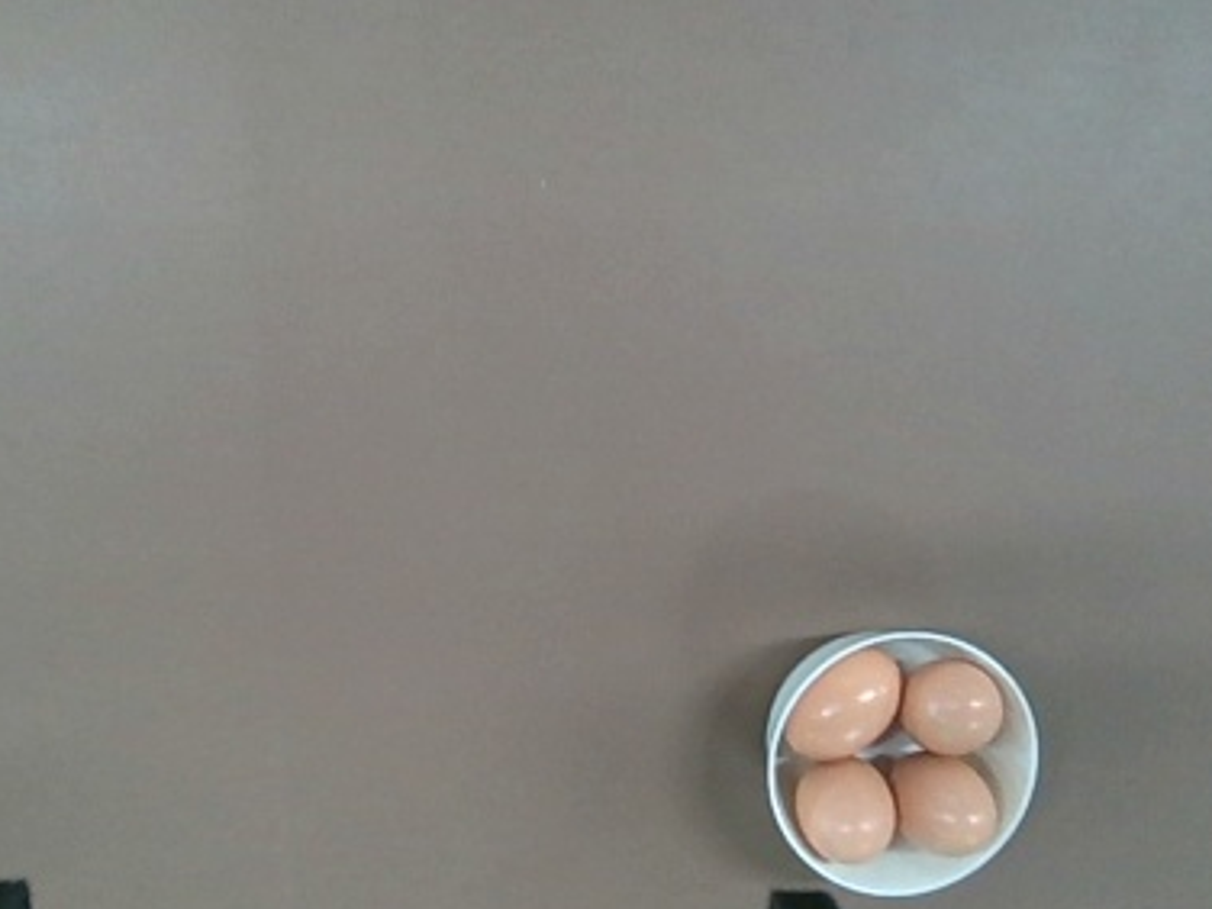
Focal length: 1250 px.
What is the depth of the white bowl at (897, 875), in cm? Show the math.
Actual size ≈ 11.5 cm
Edges: (768, 763), (1036, 763)
Apparent size = 1036 − 768 = 268 px
Depth = focal length × actual size / apparent size = 1250 × 11.5 / 268 = 53.6 cm
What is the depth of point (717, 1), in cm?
53.3
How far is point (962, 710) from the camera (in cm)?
53.3
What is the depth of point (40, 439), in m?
0.543
